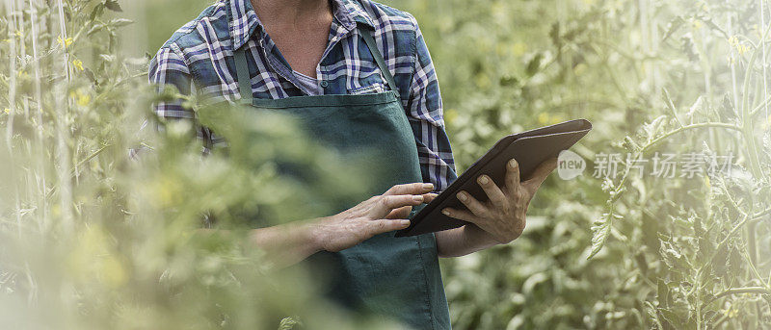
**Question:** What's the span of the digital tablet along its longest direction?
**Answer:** Approximately 0.23 meters.

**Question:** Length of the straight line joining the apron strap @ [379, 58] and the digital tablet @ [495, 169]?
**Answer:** Approximately 0.22 meters.

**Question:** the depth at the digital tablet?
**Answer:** Approximately 1.30 meters.

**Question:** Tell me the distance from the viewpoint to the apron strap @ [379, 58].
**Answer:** Approximately 1.43 meters.

